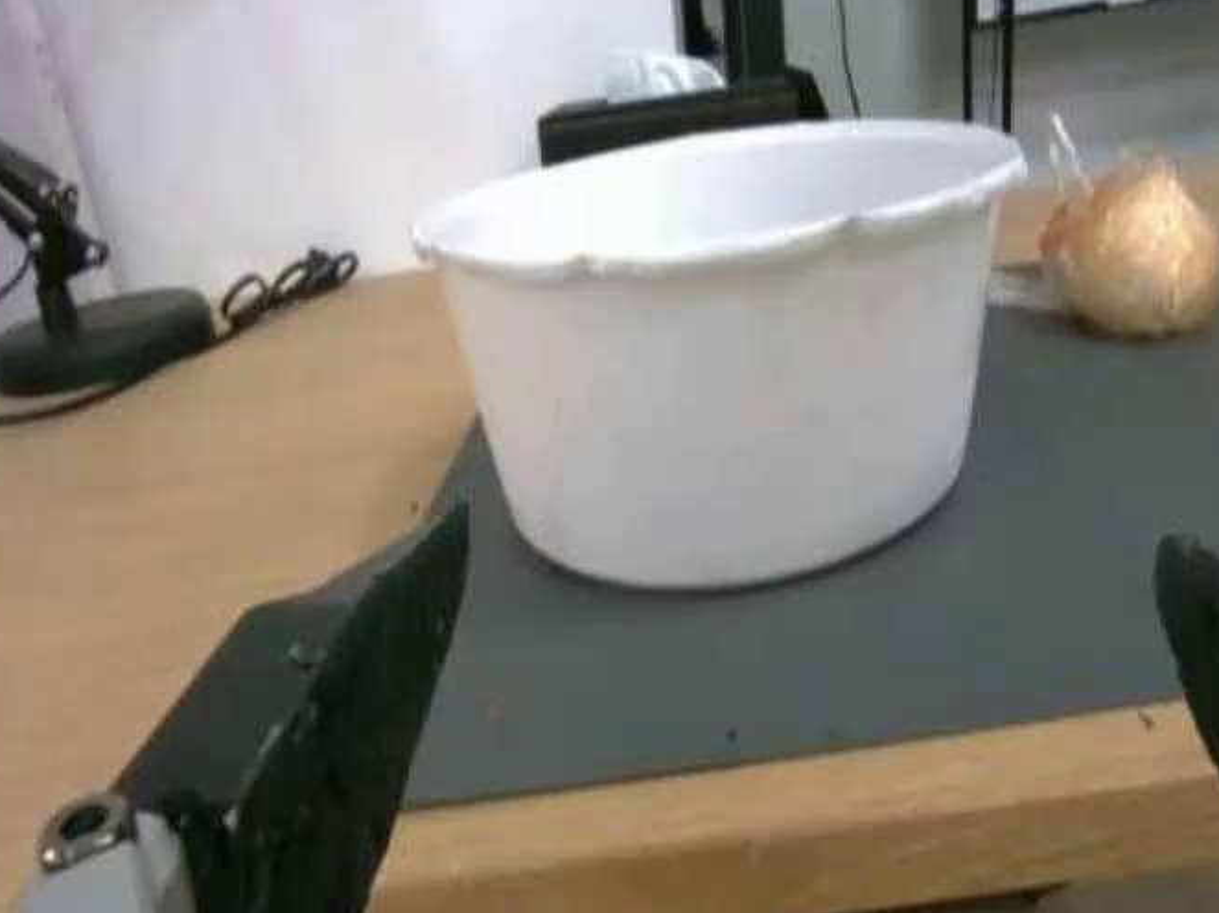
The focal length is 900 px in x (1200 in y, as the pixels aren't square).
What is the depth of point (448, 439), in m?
0.46
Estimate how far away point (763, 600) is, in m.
0.29
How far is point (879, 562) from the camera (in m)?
0.31
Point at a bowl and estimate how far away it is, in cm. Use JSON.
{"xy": [722, 339], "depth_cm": 25.6}
